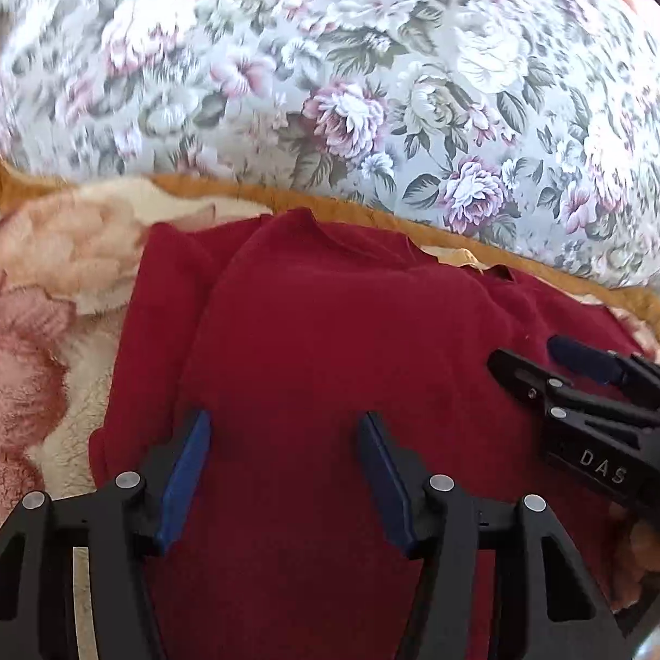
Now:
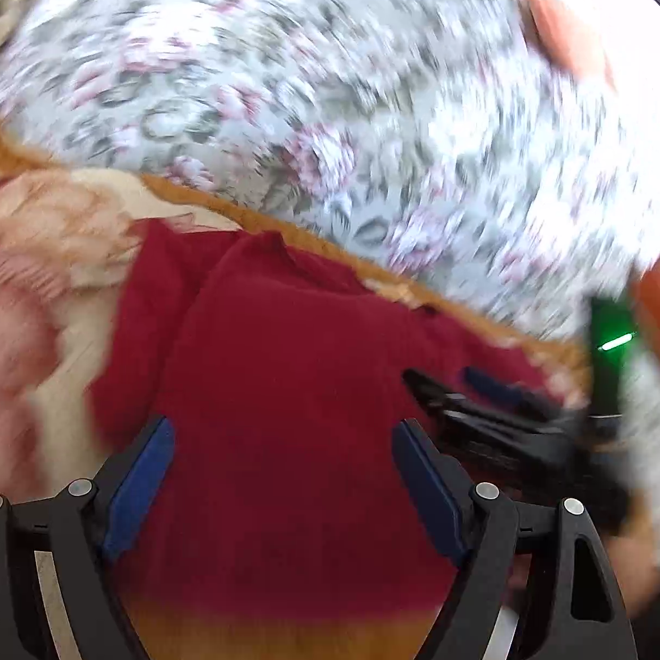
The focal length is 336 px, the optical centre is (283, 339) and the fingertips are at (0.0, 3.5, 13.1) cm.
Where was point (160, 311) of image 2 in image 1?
[171, 326]
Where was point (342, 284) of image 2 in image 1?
[395, 256]
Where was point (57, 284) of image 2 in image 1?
[63, 316]
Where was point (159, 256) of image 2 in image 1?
[164, 263]
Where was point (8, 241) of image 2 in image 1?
[17, 277]
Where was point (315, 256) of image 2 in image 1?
[360, 228]
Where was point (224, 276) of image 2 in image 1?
[242, 270]
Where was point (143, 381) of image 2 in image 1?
[158, 401]
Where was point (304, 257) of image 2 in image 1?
[346, 232]
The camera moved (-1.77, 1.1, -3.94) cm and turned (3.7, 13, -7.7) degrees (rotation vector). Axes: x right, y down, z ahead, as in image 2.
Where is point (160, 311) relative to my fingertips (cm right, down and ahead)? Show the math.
In image 1: (171, 326)
Lens distortion: small
Corrected for the turn = (171, 326) rotated by (-3.7, -13, 7.7) degrees = (80, 325)
Parallax in x = 80 - 160 = -80 px
Pixels from centre = 80 - 283 = -203 px
Depth = (focal length * move right - pixels from centre * move ahead) / parallax = (336 * (-1.77) - (-203) * (-3.94)) / (-80) = (-594.72 - 799.82) / (-80) = -1394.54 / (-80) = 17.4 cm
Right of the camera ≈ -6.7 cm
Down from the camera ≈ -1.5 cm
Offset = (right, down, depth) - fingertips = (-6.7, -1.5, 17.4) - (0.0, 3.5, 13.1) = (-6.7, -5.0, 4.3) cm
Between the fingers? no
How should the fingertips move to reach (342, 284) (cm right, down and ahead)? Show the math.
In image 1: (395, 256)
Lens distortion: too large to triangulate
Depth ≈ 26.5 cm
Right of the camera ≈ 4.8 cm
Down from the camera ≈ -4.4 cm
Offset = (right, down, depth) - fingertips = (4.8, -4.4, 26.5) - (0.0, 3.5, 13.1) = (4.8, -7.9, 13.4) cm
Between the fingers? no
